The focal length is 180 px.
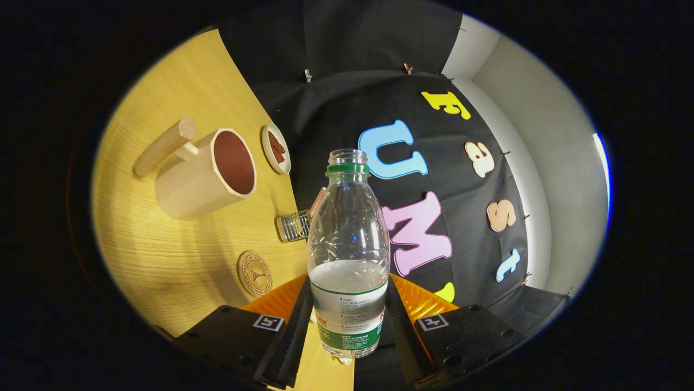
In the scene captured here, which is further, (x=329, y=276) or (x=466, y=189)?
(x=466, y=189)

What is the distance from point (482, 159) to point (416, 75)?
89.0 cm

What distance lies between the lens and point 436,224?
29.22 inches

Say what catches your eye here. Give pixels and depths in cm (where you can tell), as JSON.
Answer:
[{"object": "wooden mug", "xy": [209, 176], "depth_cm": 11.6}, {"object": "wooden table", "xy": [162, 260]}, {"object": "small ribbed glass", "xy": [293, 226]}, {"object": "clear plastic bottle", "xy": [348, 239]}, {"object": "round coaster", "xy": [254, 273], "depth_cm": 25.2}, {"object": "small white dish", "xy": [275, 147]}]

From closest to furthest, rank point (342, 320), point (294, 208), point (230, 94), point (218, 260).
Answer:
point (342, 320)
point (218, 260)
point (230, 94)
point (294, 208)

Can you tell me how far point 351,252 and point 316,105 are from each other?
98.8cm

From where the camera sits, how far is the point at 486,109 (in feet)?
3.378

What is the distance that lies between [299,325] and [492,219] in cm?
110.9

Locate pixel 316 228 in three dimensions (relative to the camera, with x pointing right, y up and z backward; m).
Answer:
(-0.022, -0.019, -0.108)

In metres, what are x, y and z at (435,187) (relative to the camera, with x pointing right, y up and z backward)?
(0.392, 0.082, -0.776)

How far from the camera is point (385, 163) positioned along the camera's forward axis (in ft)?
2.533

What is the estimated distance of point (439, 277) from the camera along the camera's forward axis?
69.9 cm

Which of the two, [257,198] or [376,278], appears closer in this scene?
[376,278]

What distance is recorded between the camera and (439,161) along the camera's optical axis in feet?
2.658

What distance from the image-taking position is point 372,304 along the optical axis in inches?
3.84

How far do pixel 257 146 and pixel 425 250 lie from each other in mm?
808

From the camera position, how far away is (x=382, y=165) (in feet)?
2.519

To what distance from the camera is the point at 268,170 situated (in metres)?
0.536
